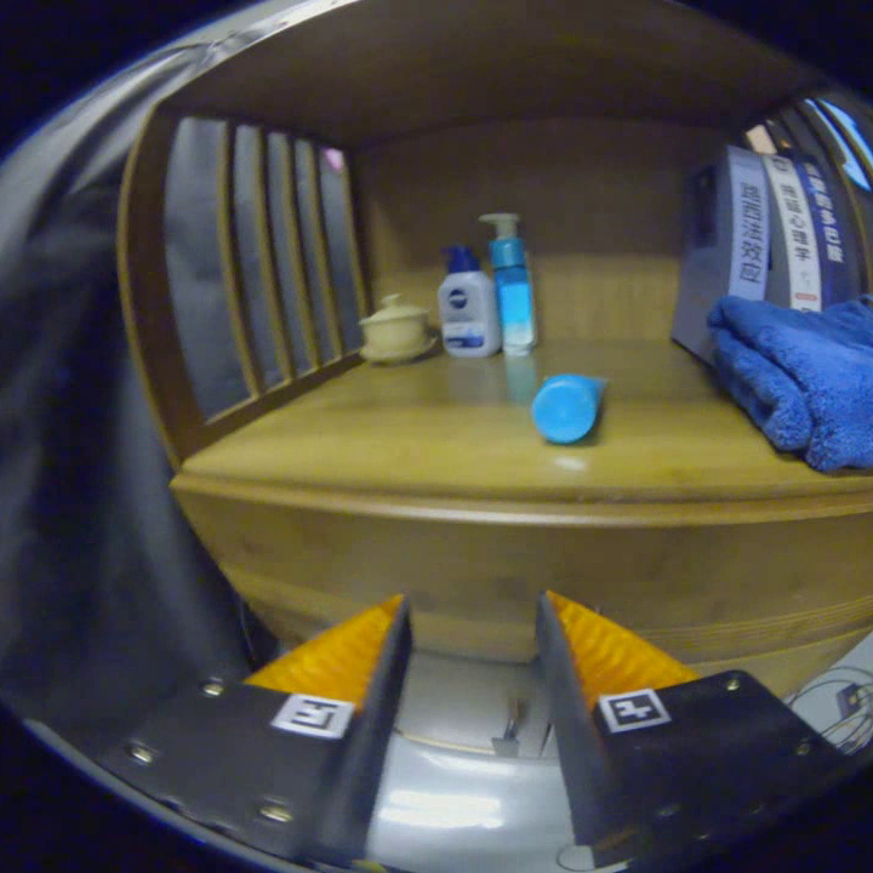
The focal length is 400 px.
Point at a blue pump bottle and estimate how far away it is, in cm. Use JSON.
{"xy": [512, 286], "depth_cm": 37.3}
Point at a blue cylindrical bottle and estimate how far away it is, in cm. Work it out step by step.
Position in the image: (566, 409)
Edges: (532, 404), (599, 415)
Apparent size = √((599 − 532)² + (415 − 404)²) = 68 px
True size ≈ 3.3 cm
Depth = focal length × true size / apparent size = 400 × 3.3 / 68 = 19.4 cm
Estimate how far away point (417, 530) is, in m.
0.170
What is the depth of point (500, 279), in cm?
37.2
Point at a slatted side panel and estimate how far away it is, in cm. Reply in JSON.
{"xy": [261, 260], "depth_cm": 28.7}
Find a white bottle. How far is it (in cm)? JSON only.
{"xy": [468, 312], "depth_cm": 38.2}
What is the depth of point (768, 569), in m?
0.143
